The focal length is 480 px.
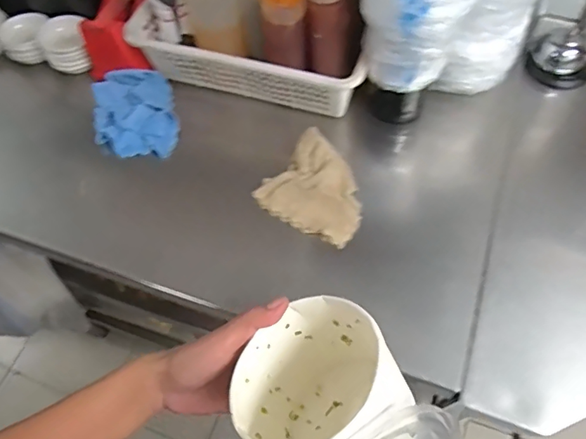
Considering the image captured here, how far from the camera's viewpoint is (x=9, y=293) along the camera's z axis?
34.83 inches

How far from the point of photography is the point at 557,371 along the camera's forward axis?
466mm

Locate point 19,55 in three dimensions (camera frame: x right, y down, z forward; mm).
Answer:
(-403, -242, 709)

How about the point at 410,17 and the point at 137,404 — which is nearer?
the point at 137,404

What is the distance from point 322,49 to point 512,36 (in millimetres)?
218

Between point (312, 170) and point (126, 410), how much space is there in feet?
1.04

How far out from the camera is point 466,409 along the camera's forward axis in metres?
0.45

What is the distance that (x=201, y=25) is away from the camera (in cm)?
61.2

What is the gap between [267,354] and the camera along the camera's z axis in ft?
1.12

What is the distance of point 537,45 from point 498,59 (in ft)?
0.34

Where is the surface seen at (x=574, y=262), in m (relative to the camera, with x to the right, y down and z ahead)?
(0.307, 0.047, 0.525)

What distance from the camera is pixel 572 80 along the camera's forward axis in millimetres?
630

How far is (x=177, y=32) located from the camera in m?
0.63

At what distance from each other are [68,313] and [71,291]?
66 millimetres

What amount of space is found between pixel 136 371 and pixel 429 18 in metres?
0.40

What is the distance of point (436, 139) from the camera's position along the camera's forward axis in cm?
67.0

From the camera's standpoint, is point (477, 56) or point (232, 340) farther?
point (477, 56)

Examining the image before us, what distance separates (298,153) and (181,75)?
0.695ft

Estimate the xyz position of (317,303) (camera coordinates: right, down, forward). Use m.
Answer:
(0.017, 0.059, 0.336)

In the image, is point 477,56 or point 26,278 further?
point 26,278

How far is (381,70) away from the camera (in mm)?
542

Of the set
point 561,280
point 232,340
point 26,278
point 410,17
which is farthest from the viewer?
point 26,278

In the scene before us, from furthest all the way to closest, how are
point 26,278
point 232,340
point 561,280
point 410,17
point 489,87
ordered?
point 26,278, point 489,87, point 561,280, point 410,17, point 232,340
